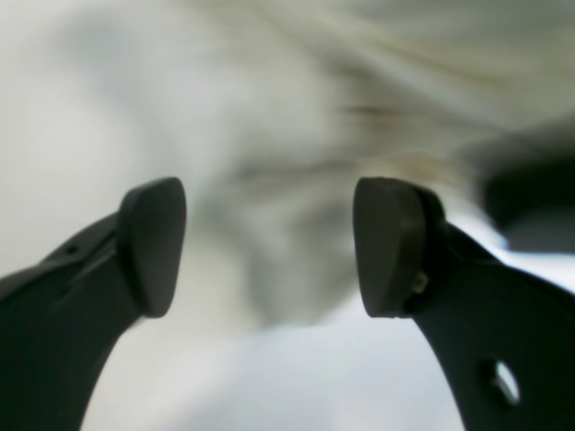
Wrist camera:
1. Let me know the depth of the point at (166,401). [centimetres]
about 10.8 centimetres
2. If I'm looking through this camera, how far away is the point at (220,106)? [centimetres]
about 13.1 centimetres
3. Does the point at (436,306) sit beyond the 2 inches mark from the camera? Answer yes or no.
yes
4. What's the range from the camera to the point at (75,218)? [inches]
about 4.4 inches
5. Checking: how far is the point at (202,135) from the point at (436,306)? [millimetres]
about 100 millimetres
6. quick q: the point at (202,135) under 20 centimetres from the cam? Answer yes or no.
yes
